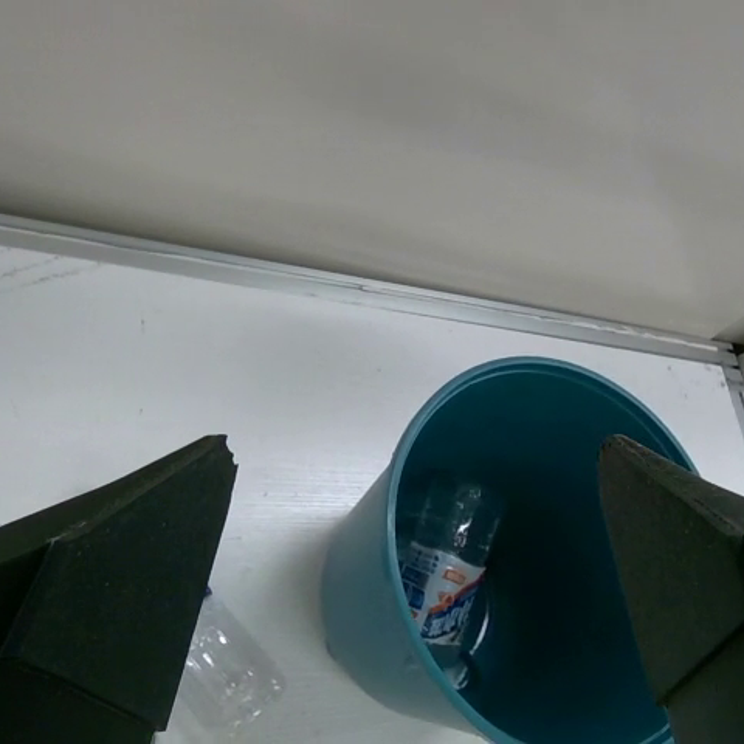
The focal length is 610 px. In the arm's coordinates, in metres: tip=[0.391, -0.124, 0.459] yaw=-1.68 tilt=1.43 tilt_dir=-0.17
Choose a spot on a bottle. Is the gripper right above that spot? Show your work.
Bottle: pixel (444, 558)
Where the gripper would land: (217, 648)
Gap right in the picture ~ 0.165 m
Gap up in the picture ~ 0.069 m
Picture right, in the arm's axes = (cos(yaw), sin(yaw)) = (cos(-1.68), sin(-1.68)) = (-0.109, -0.994)
Picture up, in the arm's axes = (-sin(yaw), cos(yaw)) = (0.994, -0.109)
Move = gap right * picture right + gap up * picture up = 0.165 * (-0.109, -0.994) + 0.069 * (0.994, -0.109) = (0.051, -0.172) m
Goal = tip + move = (0.391, -0.124) + (0.051, -0.172) = (0.442, -0.296) m
Distance to move = sqrt(0.051**2 + (-0.172)**2) = 0.179 m
Lined up (within 0.02 m)? 0.179 >= 0.02, so no
